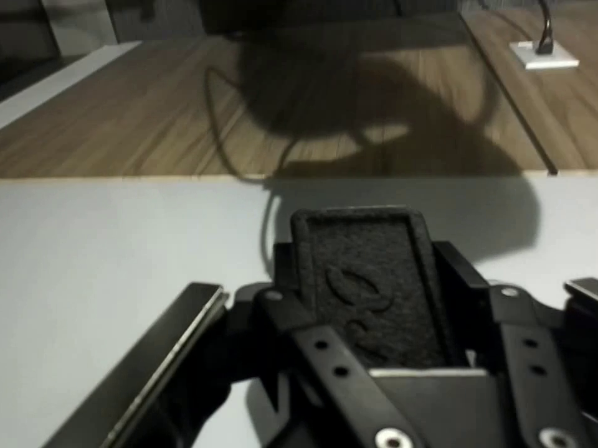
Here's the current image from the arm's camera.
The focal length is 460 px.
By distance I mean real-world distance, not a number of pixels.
I'd like to know the distance between the spot at pixel <494, 218> and the spot at pixel <292, 33>.
94.8 centimetres

Tell me the distance from the viewpoint to the spot at pixel <510, 200>.
49.2 centimetres

between the spot at pixel <292, 33> and the spot at pixel <266, 257> which is further from camera
the spot at pixel <292, 33>

